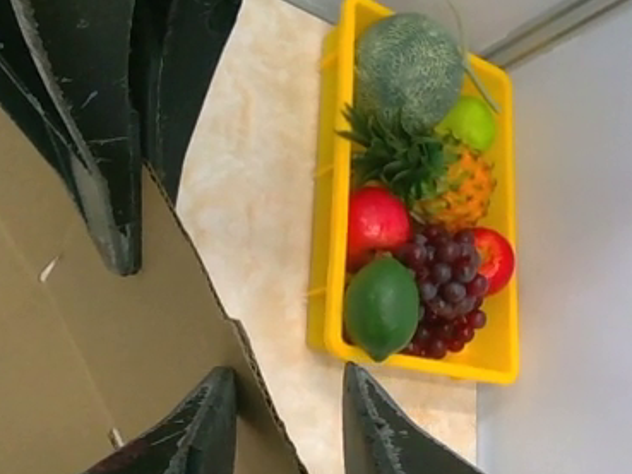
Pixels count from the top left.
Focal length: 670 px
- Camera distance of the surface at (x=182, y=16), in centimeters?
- 12.2 cm
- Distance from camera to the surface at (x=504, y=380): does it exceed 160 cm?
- No
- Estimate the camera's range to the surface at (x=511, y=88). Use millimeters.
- 825 mm
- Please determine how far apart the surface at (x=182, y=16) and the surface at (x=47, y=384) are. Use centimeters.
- 14.9 cm
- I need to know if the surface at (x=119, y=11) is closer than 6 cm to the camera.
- No
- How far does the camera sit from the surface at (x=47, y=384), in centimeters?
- 22.1 cm
